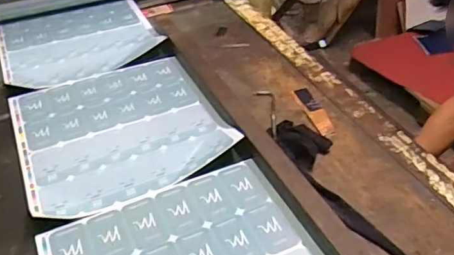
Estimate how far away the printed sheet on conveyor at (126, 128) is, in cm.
93.4
